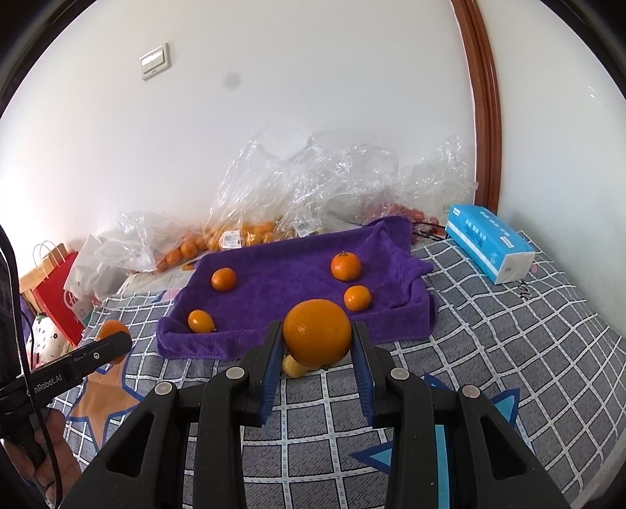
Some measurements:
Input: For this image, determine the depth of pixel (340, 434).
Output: approximately 17.4 cm
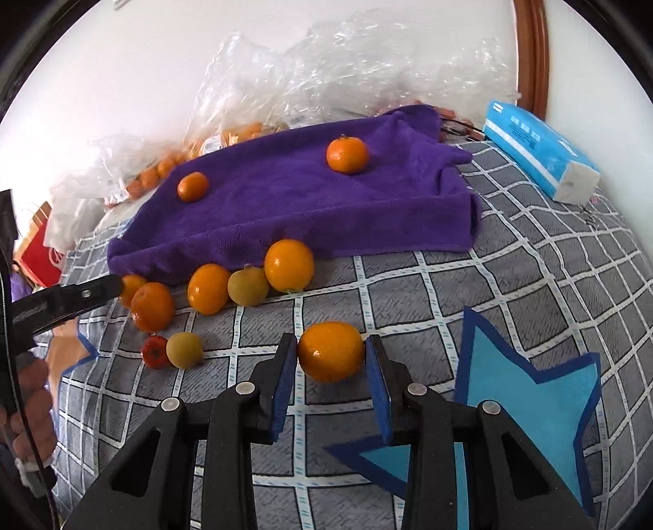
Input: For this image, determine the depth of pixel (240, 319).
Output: approximately 16.0 cm
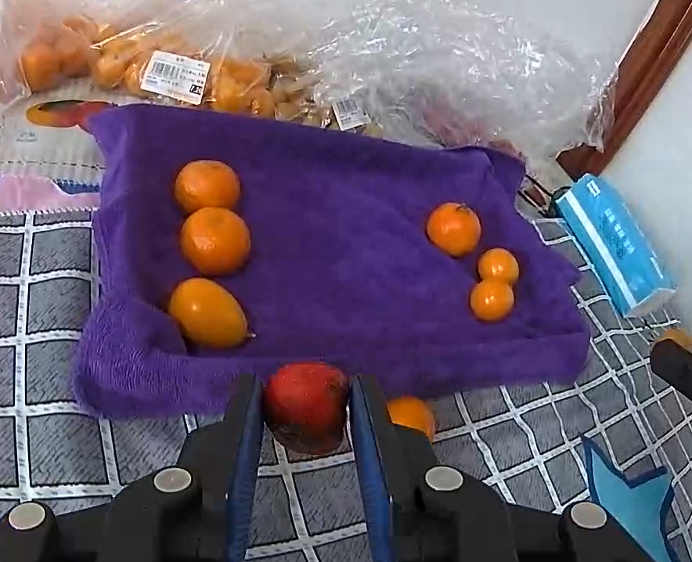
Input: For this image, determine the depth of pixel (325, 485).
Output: approximately 22.6 cm
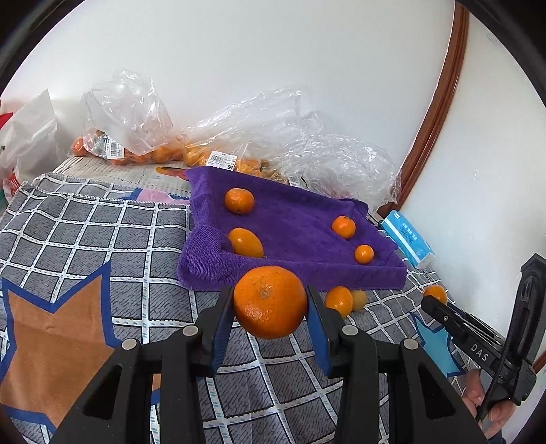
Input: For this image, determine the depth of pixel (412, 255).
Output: approximately 41.7 cm
